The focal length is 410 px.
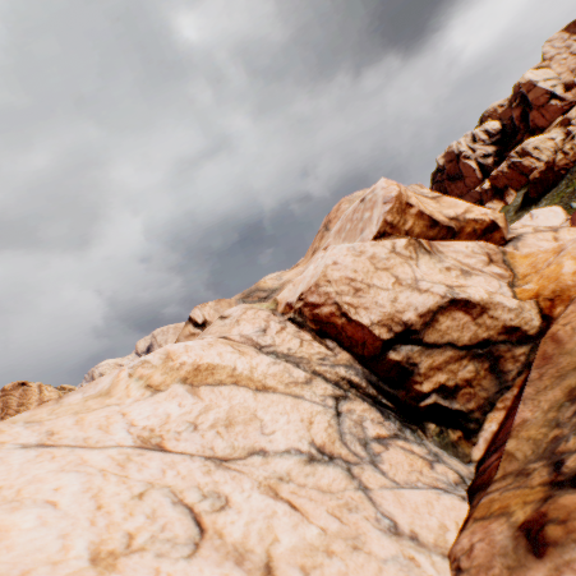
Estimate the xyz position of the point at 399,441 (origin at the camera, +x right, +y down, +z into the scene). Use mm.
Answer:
(3478, 4922, 12882)

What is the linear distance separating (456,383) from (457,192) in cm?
7877

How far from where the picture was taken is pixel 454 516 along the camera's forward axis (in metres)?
9.25

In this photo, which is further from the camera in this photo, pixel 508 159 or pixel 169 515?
pixel 508 159

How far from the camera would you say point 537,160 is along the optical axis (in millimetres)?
68810

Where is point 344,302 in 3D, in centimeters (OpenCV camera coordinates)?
(202, 61, 1544)

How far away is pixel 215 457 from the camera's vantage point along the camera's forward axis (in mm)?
9458

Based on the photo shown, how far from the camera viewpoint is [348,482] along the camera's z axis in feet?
33.4

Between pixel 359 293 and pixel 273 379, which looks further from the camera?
pixel 359 293

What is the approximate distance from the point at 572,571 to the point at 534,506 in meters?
1.84

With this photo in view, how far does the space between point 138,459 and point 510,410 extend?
11.5 meters

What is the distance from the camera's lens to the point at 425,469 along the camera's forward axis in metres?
11.7

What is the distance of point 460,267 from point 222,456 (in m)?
11.6

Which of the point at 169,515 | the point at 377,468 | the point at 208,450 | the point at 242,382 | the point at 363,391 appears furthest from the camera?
the point at 363,391

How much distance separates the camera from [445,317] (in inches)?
562

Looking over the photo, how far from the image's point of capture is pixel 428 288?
15.1 meters

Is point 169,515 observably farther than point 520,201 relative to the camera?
No

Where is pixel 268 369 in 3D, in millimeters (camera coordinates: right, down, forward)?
(-689, 2814, 13559)

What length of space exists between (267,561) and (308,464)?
371cm

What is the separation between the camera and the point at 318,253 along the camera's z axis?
2349cm

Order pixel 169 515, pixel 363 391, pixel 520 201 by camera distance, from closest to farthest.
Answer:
pixel 169 515 → pixel 363 391 → pixel 520 201

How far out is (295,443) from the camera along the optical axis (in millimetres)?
10860

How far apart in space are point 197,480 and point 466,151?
87.3 metres
